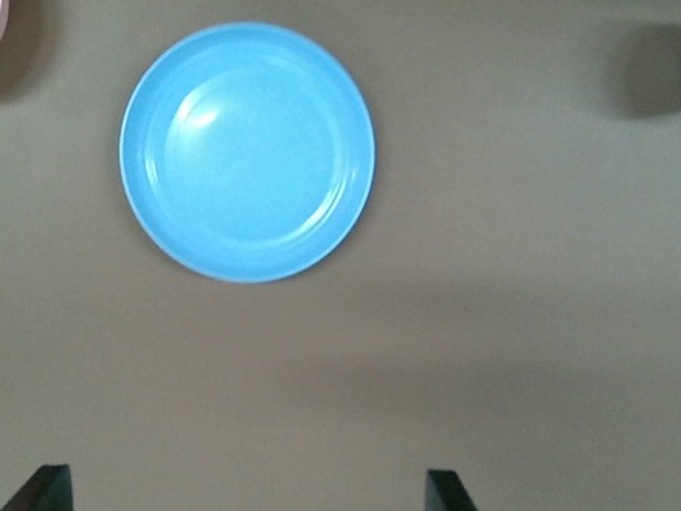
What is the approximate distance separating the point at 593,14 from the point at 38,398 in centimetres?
56.5

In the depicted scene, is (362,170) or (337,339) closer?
(362,170)

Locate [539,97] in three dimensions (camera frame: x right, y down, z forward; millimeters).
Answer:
(163, -130, 510)

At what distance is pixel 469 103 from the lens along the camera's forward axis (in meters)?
0.504

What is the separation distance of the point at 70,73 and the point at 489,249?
14.68 inches

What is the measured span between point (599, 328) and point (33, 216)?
0.495 meters

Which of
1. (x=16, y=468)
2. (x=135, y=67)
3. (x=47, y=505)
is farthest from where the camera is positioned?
(x=16, y=468)

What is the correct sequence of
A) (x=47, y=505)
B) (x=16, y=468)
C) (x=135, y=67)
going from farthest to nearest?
(x=16, y=468)
(x=135, y=67)
(x=47, y=505)

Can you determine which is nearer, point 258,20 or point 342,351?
point 258,20

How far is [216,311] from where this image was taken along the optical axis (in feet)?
1.652

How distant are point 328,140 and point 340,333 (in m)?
0.163

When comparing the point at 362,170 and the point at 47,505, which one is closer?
the point at 47,505

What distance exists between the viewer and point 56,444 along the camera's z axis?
50.4 centimetres

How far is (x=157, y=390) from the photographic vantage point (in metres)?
0.508

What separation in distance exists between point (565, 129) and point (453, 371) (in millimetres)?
226

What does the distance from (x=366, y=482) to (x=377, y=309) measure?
161 mm

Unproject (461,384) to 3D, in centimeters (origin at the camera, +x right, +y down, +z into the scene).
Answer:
(10.6, 11.4, 54.0)

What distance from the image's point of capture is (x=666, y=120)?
0.526 metres

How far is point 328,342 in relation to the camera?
519mm

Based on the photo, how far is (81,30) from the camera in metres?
0.458

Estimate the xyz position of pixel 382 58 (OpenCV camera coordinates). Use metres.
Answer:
(0.033, -0.159, 0.490)

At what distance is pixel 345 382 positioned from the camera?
527mm

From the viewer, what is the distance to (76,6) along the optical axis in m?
0.454
